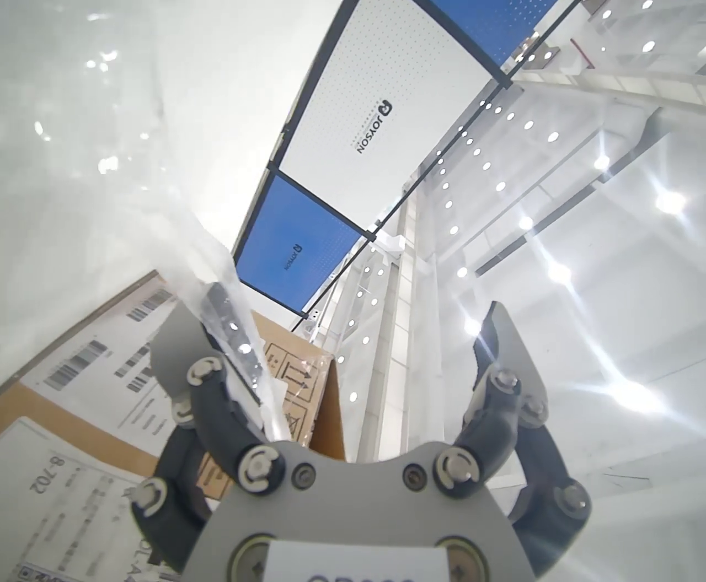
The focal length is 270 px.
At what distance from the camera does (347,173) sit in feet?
7.216

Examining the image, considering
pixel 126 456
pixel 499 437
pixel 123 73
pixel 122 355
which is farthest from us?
pixel 122 355

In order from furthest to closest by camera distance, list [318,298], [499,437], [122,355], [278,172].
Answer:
[318,298] → [278,172] → [122,355] → [499,437]

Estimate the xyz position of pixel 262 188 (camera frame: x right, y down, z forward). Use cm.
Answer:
(-90.2, -95.5, 241.8)

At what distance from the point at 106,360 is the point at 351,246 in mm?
2550

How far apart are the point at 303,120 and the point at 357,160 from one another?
0.509 meters

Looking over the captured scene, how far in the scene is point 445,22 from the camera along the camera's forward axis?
1.512 m

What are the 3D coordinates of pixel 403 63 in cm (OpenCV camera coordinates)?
(29.1, -152.1, 168.8)

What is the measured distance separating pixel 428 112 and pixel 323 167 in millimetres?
902

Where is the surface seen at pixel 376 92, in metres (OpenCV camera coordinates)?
(0.119, -1.408, 1.819)

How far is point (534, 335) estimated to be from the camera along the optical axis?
451.4 centimetres

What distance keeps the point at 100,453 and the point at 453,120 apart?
2.298m

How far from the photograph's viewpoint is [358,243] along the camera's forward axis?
2.658 metres

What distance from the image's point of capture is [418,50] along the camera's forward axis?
5.348 ft

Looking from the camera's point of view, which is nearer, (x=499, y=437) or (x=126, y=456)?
(x=499, y=437)

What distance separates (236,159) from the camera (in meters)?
0.217

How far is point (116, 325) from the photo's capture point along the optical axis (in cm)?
16.0

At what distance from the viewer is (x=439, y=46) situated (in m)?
1.593

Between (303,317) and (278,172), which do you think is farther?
(303,317)

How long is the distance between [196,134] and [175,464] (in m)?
0.169

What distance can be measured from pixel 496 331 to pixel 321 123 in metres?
2.336

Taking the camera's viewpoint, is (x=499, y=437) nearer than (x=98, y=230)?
Yes

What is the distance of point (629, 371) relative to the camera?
10.676 feet
